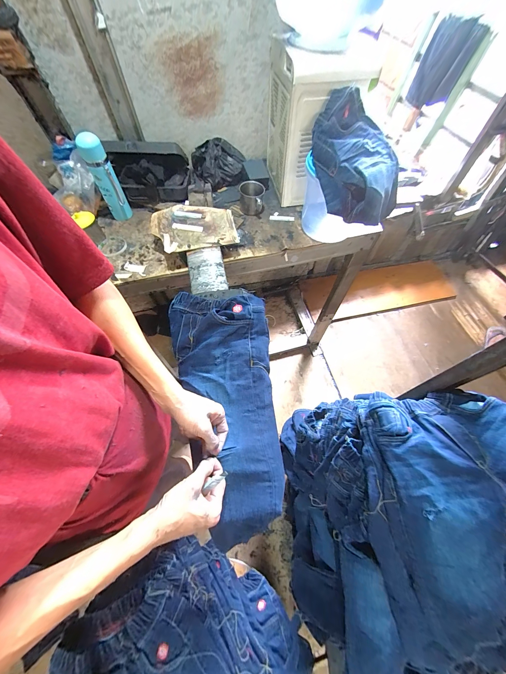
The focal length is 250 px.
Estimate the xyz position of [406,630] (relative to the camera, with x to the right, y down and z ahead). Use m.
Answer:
(0.340, 0.653, 0.553)

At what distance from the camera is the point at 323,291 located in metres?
1.572

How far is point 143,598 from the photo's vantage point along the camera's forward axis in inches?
21.54

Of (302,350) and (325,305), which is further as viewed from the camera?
(302,350)

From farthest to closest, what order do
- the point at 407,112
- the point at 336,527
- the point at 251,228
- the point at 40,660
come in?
the point at 407,112
the point at 40,660
the point at 251,228
the point at 336,527

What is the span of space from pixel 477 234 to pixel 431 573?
211.9 centimetres

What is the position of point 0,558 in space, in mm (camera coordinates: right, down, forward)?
(-201, 177, 198)

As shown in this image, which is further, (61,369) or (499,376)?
(499,376)

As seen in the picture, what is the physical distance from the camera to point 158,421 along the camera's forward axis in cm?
44.3

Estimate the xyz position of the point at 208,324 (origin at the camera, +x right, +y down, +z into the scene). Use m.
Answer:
(-0.101, -0.029, 0.563)

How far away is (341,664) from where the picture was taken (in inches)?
38.01

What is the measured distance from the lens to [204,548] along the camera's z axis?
2.322 feet

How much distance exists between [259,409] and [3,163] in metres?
0.473

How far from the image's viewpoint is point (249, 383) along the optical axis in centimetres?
51.5

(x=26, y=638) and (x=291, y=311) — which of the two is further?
(x=291, y=311)

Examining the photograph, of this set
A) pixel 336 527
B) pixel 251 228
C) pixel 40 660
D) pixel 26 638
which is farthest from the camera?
pixel 40 660

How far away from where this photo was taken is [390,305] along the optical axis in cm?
167.0

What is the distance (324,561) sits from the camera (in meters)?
0.718

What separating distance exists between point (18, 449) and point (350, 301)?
1.661 m

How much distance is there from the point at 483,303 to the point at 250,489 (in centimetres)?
220.3

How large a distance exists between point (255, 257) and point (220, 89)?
587 mm

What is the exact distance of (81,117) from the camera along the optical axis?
2.738 ft

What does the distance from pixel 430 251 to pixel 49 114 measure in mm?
2247
